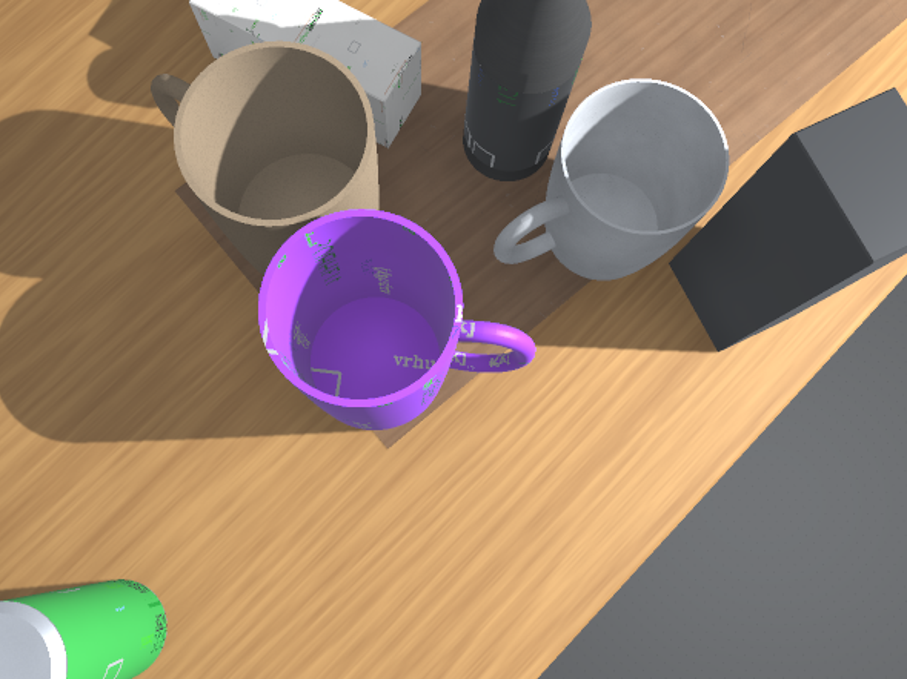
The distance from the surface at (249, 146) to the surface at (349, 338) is 123 mm.
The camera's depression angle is 77°.
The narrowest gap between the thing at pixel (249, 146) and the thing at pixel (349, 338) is 5 mm.
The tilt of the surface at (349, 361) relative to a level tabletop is 0°.
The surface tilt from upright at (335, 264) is 2°.
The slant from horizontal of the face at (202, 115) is 90°.
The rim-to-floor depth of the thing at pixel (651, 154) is 92 mm.
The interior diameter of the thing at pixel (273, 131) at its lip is 88 mm.
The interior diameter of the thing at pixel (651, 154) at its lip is 78 mm.
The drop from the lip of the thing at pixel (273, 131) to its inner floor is 105 mm.
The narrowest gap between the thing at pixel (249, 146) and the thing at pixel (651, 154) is 67 mm.
